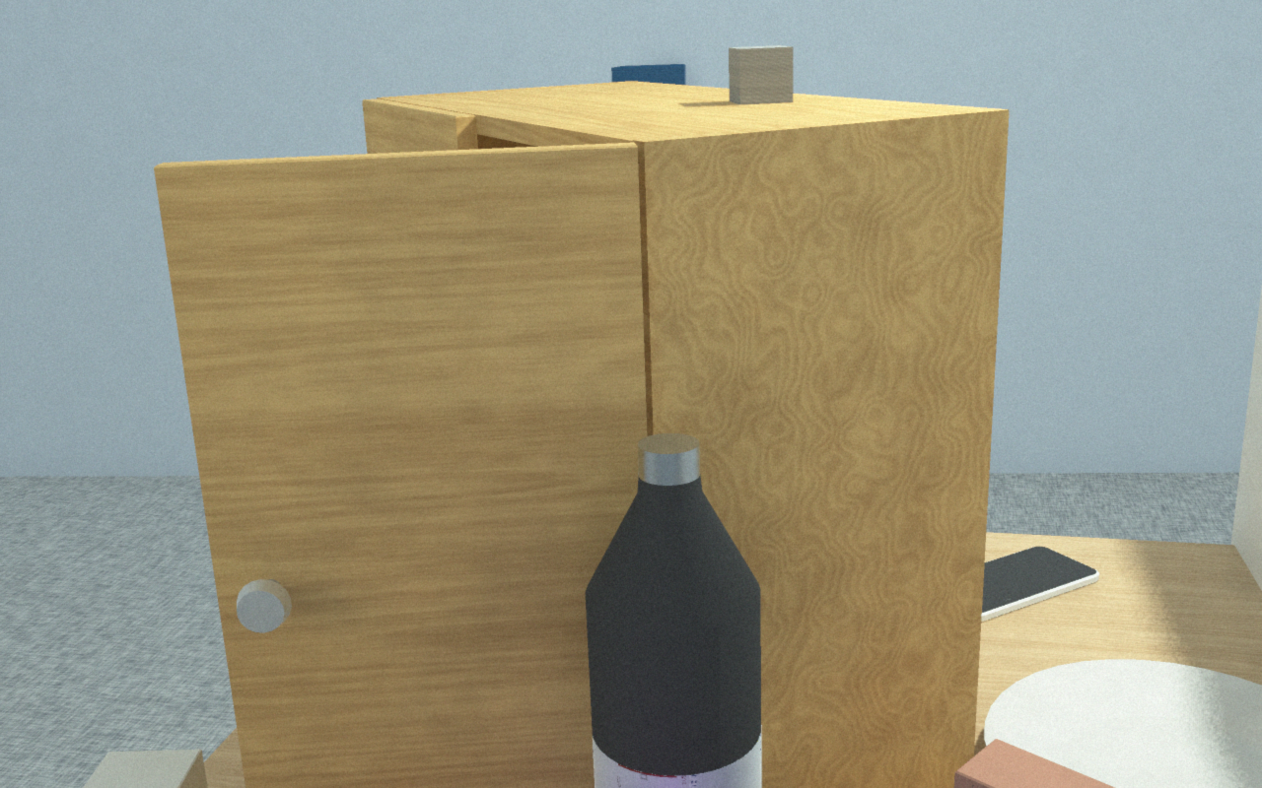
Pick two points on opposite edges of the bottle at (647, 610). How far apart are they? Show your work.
True size ~ 8.5 cm
Edges: (586, 611), (760, 610)
Size in pixels = sqrt((760 - 586)**2 + (611 - 610)**2) = 174 px
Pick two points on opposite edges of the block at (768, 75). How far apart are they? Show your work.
True size ~ 4.2 cm
Edges: (729, 75), (793, 75)
Size in pixels = 793 - 729 = 64 px
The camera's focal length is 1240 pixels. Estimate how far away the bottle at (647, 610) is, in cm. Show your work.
Distance from the camera = focal length * true size / size in pixels = 1240 * 8.5 / 174 = 60.6 cm
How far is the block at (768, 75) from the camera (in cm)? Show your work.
Distance from the camera = focal length * true size / size in pixels = 1240 * 4.2 / 64 = 81.4 cm
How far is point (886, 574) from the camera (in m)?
0.762
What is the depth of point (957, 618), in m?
0.800
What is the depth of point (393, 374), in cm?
63.1
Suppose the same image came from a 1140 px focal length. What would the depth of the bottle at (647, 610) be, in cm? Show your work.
Distance from the camera = focal length * true size / size in pixels = 1140 * 8.5 / 174 = 55.7 cm
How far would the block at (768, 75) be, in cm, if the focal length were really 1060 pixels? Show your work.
Distance from the camera = focal length * true size / size in pixels = 1060 * 4.2 / 64 = 69.6 cm
